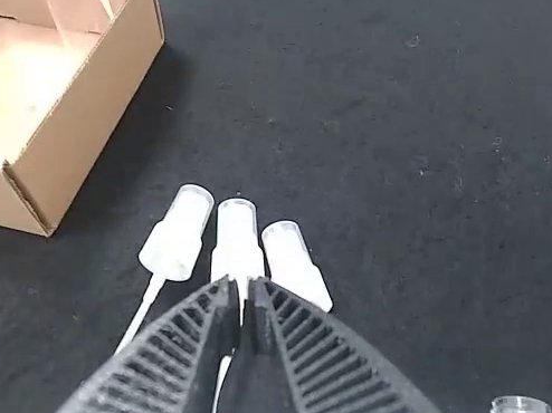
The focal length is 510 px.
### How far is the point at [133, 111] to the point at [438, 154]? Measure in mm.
Approximately 168 mm.

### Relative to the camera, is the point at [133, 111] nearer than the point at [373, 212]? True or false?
False.

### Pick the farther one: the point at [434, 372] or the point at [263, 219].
The point at [263, 219].

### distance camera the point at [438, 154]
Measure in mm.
Approximately 264 mm.

